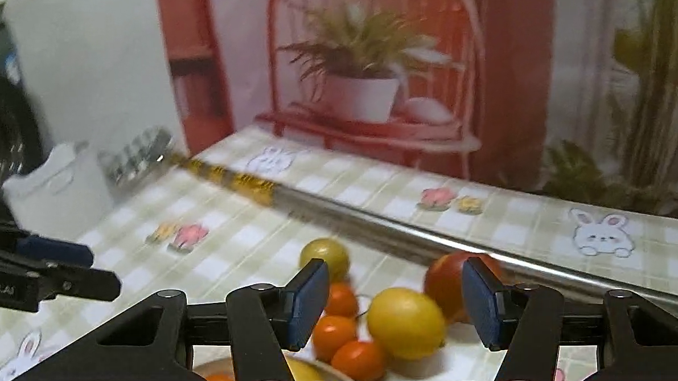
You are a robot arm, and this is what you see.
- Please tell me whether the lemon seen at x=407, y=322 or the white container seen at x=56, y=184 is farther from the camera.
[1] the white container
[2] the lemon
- [1]
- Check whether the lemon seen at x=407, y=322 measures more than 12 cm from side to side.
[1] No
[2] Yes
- [1]
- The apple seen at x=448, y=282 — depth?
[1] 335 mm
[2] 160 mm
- [1]
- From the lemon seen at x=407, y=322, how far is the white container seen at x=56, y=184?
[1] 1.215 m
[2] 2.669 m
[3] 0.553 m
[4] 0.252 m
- [1]
